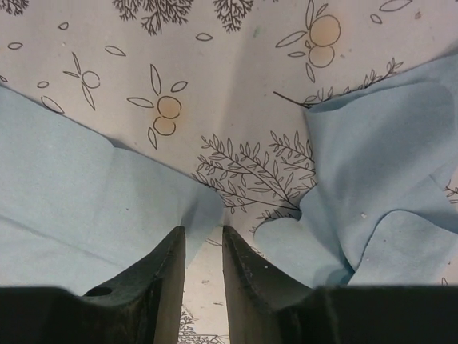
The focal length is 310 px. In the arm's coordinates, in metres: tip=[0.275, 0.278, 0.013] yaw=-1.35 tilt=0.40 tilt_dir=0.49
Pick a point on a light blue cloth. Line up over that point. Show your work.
Light blue cloth: at (384, 139)
Where the gripper would land: (202, 231)
Error right in the picture ≈ 0.069 m
Error up in the picture ≈ 0.051 m
Picture right, in the arm's axes = (cos(yaw), sin(yaw)) = (cos(-1.35), sin(-1.35)) = (0.219, -0.976)
Picture up, in the arm's axes = (-sin(yaw), cos(yaw)) = (0.976, 0.219)
Move = error right · picture right + error up · picture up = 0.069 · (0.219, -0.976) + 0.051 · (0.976, 0.219) = (0.065, -0.056) m
Target = tip + move = (0.275, 0.278) + (0.065, -0.056) = (0.340, 0.222) m
Distance to move = √(0.065² + (-0.056)²) = 0.086 m
Lined up before the move (within 0.02 m)? 0.086 ≥ 0.02, so no
